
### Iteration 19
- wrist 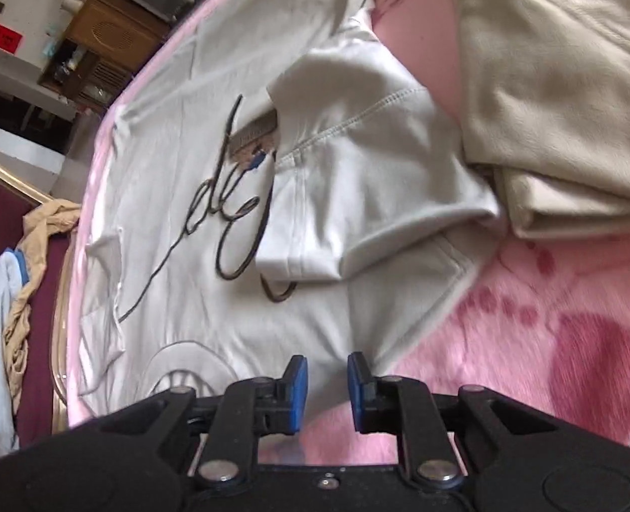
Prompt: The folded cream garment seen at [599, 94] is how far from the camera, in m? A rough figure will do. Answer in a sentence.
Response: The distance from the camera to the folded cream garment seen at [599, 94] comes out to 0.10 m.


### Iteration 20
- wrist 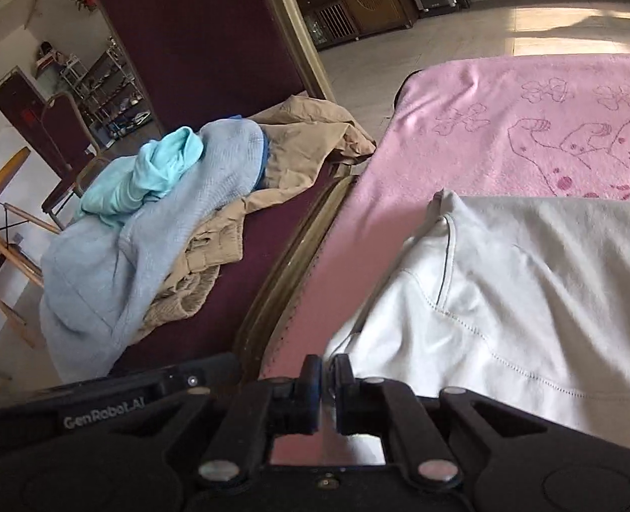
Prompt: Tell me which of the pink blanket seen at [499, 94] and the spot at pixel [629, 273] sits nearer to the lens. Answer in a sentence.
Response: Looking at the pink blanket seen at [499, 94] and the spot at pixel [629, 273], the camera sits closer to the spot at pixel [629, 273].

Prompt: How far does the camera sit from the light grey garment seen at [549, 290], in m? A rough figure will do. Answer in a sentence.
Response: The camera depth at the light grey garment seen at [549, 290] is 0.20 m.


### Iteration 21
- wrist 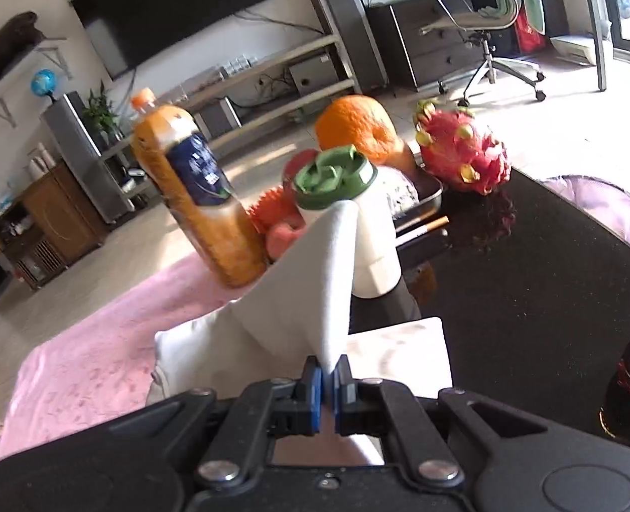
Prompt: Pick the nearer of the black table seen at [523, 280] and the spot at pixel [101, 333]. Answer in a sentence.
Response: Looking at the black table seen at [523, 280] and the spot at pixel [101, 333], what sits nearer the lens is the black table seen at [523, 280].

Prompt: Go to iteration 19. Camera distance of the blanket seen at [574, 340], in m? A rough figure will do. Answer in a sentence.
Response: The blanket seen at [574, 340] sits 0.11 m from the camera.

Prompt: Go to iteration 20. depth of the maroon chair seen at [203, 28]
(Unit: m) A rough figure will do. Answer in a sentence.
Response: Relative to the camera, the maroon chair seen at [203, 28] sits at a depth of 0.42 m.

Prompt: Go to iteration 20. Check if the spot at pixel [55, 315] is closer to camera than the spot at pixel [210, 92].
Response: yep

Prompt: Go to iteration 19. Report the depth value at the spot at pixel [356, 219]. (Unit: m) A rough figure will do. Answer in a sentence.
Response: The picture puts the spot at pixel [356, 219] at a depth of 0.17 m.

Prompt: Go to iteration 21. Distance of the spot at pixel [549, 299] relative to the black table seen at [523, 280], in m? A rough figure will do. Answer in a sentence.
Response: The estimated distance from the spot at pixel [549, 299] to the black table seen at [523, 280] is 0.04 m.

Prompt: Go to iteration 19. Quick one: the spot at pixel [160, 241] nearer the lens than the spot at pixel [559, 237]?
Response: nope

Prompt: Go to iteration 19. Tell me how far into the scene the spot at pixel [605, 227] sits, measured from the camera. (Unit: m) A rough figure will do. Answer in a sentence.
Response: The z-distance from the camera to the spot at pixel [605, 227] is 0.10 m.

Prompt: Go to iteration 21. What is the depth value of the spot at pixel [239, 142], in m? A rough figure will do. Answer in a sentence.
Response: Looking through the camera, the spot at pixel [239, 142] is about 2.37 m away.

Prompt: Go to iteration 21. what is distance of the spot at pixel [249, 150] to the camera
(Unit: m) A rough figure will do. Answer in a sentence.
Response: The distance from the camera to the spot at pixel [249, 150] comes out to 2.30 m.

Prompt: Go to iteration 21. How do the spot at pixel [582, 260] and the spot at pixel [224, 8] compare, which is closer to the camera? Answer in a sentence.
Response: The spot at pixel [582, 260] and the spot at pixel [224, 8] differ in depth, and the closer of them is the spot at pixel [582, 260].

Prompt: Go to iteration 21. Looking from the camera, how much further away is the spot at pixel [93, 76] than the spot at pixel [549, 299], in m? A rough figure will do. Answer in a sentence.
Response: Measured from the camera, the spot at pixel [93, 76] sits behind the spot at pixel [549, 299] by 1.61 m.

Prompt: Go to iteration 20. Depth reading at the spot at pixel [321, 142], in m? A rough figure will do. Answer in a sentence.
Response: The estimated depth of the spot at pixel [321, 142] from the camera is 0.35 m.

